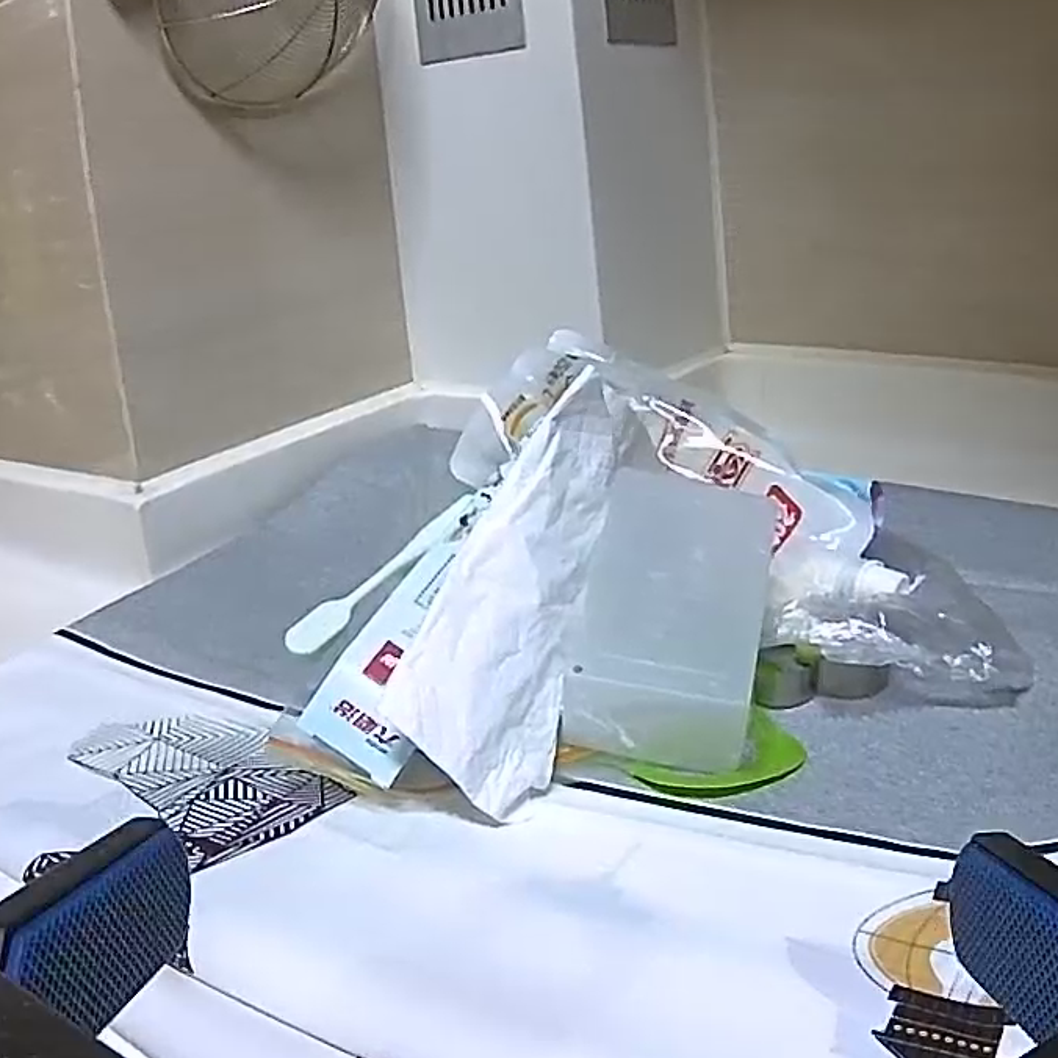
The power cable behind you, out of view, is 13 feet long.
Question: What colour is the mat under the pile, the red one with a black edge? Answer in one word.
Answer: Grey

Question: Before I do anything, I need to know how wide the cloudy plastic box at (678, 608) is. Report lengths in inches. Round it. Just the number.
Answer: 2

Question: What's the camera depth reading for the crumpled white paper bag at (495, 634)? Report lengths in inches. Round it. Just the number.
Answer: 15

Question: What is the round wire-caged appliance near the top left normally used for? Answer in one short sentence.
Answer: It is used to blow air and keep people cool.

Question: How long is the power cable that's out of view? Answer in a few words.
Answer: 13 feet

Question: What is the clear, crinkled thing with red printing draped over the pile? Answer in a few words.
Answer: A clear plastic bag

